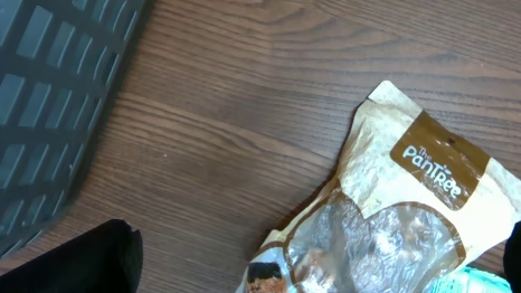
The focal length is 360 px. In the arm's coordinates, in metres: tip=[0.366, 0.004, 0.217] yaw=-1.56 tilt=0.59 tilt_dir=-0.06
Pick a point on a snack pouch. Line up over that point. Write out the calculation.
Snack pouch: at (399, 214)
Where the gripper would land: (297, 186)
Error right in the image: about 0.079 m
Error up in the image: about -0.019 m
Image right, in the arm's axes = (cos(yaw), sin(yaw)) = (cos(-1.56), sin(-1.56)) = (0.011, -1.000)
Image up, in the arm's axes = (-sin(yaw), cos(yaw)) = (1.000, 0.011)
Move = error right * image right + error up * image up = 0.079 * (0.011, -1.000) + (-0.019) * (1.000, 0.011) = (-0.018, -0.079) m
New position = tip + move = (0.366, 0.004) + (-0.018, -0.079) = (0.348, -0.075) m
Length of the move = sqrt((-0.018)^2 + (-0.079)^2) = 0.081 m
Already lined up (within 0.02 m)? 0.081 >= 0.02, so no
